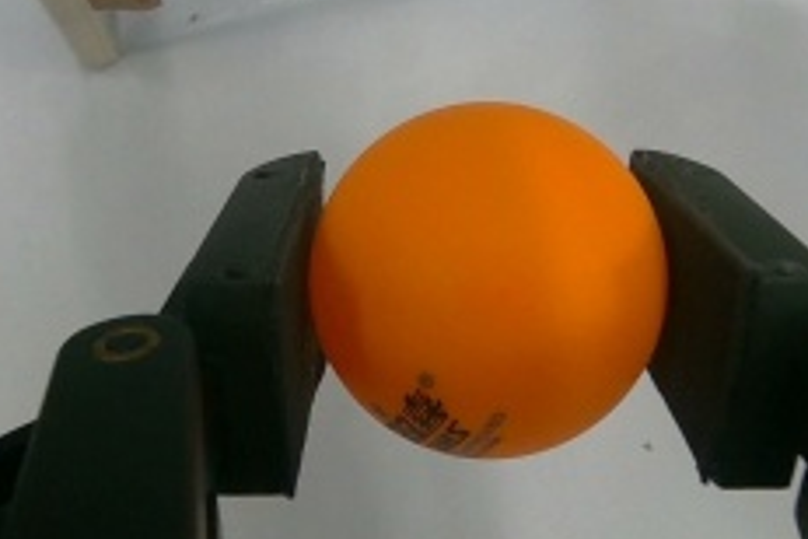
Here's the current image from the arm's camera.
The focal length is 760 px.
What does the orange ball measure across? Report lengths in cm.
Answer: 4.1 cm or so.
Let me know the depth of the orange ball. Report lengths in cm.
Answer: 7.9 cm or so.
